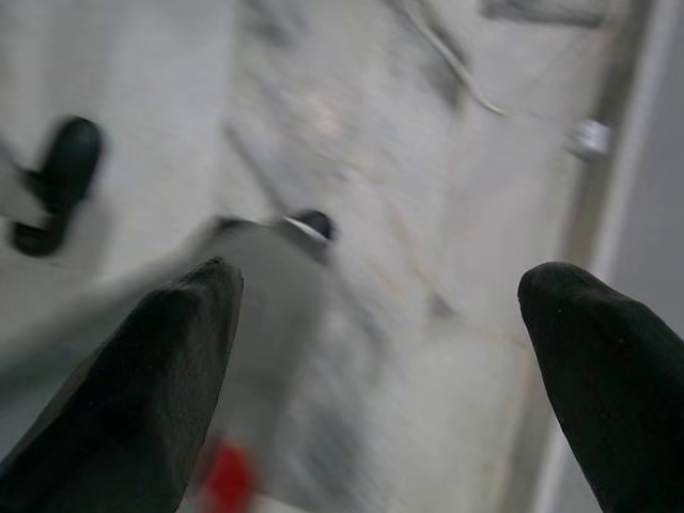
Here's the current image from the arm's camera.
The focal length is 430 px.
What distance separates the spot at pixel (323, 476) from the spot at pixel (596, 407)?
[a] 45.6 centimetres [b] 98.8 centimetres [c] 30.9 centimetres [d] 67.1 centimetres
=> d
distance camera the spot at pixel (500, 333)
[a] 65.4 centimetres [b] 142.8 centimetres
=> a
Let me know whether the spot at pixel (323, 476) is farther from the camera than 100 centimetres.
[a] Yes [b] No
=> b
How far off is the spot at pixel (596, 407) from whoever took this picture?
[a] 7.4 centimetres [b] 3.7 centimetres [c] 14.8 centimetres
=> a
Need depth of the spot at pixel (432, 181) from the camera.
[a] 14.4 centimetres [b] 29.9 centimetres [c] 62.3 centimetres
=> c
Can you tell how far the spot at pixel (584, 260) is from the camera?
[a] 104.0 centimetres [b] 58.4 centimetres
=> b
